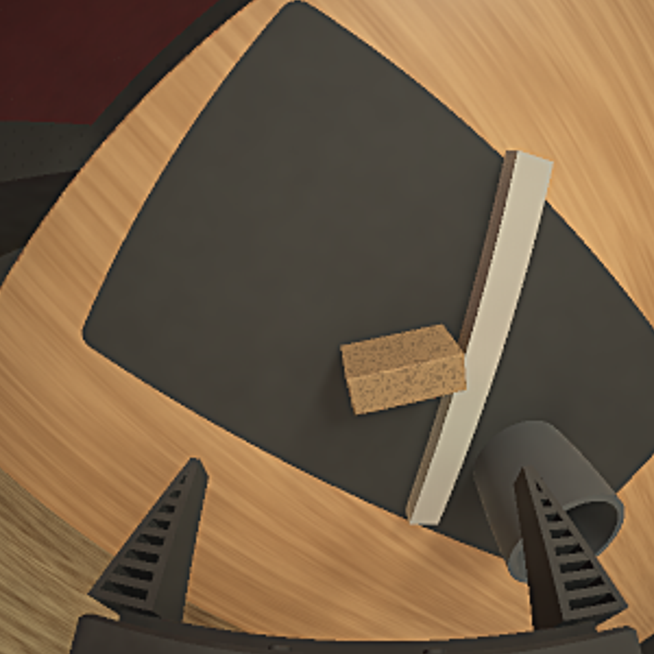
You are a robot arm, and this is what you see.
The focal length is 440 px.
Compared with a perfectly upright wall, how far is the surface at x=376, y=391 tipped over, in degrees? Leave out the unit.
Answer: 90
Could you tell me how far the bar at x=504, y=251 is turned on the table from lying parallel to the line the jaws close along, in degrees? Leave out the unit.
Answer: 81
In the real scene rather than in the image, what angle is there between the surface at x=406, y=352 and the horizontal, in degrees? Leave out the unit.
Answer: 90
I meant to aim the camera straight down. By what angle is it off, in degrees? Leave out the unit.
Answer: 22
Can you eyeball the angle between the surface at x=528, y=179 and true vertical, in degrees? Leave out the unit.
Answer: 90
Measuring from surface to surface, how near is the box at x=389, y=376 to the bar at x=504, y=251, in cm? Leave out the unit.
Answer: 0.5
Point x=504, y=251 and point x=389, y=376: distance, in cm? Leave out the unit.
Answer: 7.9
